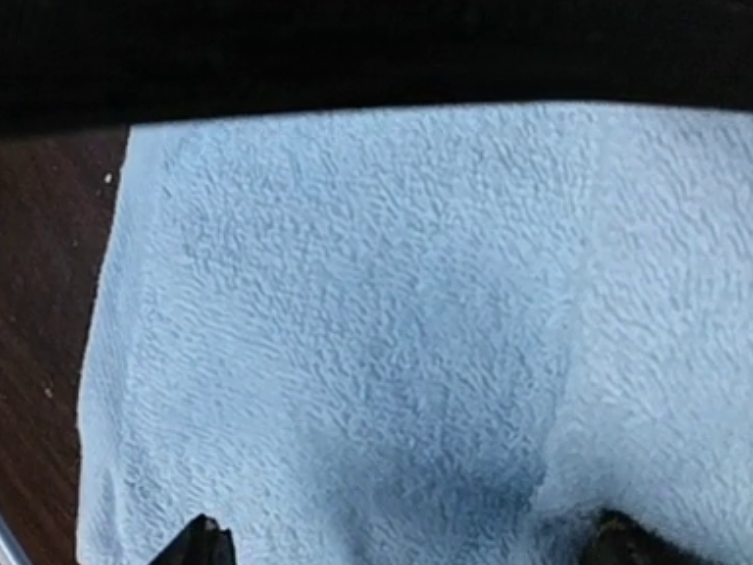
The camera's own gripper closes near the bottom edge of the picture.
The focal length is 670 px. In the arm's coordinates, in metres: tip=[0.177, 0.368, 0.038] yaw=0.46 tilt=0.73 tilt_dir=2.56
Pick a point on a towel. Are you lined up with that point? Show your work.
Towel: at (399, 342)
Spot straight below the gripper: (439, 531)
Gap right in the image: about -0.007 m
Gap up in the image: about 0.034 m
Image right, in the arm's axes = (cos(yaw), sin(yaw)) = (cos(0.46), sin(0.46)) = (0.896, 0.444)
Image up, in the arm's axes = (-sin(yaw), cos(yaw)) = (-0.444, 0.896)
Move = gap right * image right + gap up * image up = -0.007 * (0.896, 0.444) + 0.034 * (-0.444, 0.896) = (-0.021, 0.027) m
Goal = tip + move = (0.177, 0.368) + (-0.021, 0.027) = (0.156, 0.395) m
Length of the move = sqrt((-0.021)^2 + 0.027^2) = 0.034 m
Lined up (within 0.02 m)? 0.034 >= 0.02, so no
